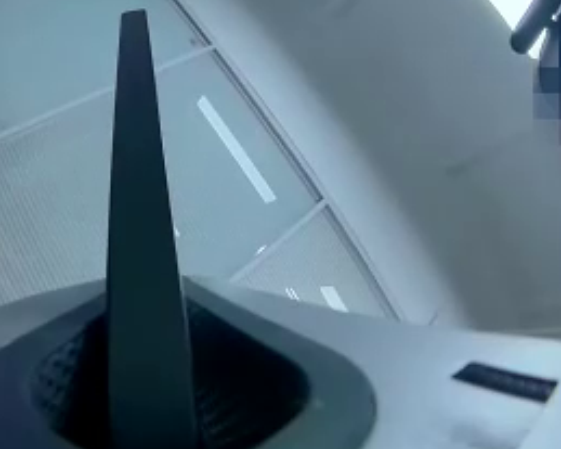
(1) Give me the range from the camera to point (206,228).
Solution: 151.3 cm
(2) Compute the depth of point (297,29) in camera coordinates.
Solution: 211.8 cm
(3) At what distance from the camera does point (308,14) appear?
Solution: 221.4 cm
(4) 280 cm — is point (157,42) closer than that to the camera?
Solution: yes
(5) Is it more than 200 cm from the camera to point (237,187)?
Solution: no
